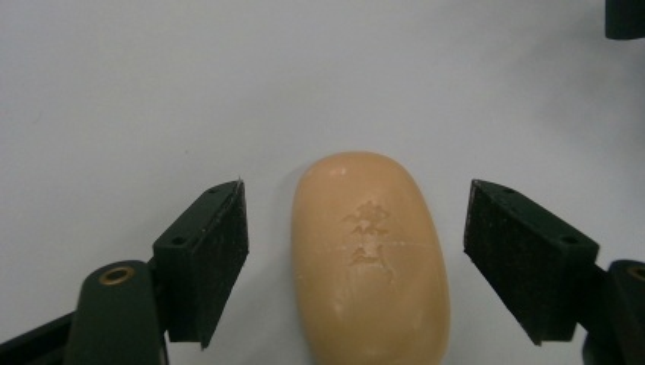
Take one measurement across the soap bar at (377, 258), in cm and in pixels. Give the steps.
Real size ≈ 5.5 cm
Endpoints: (292, 258), (441, 258)
Size in the image = 441 - 292 = 149 px
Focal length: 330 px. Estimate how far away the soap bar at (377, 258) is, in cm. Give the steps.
Distance = focal length × real size / size in the image = 330 × 5.5 / 149 = 12.2 cm
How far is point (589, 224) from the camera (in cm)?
15.3
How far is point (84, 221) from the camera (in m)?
0.14
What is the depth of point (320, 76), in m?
0.19
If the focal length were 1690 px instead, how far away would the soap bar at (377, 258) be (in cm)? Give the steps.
Distance = focal length × real size / size in the image = 1690 × 5.5 / 149 = 62.4 cm
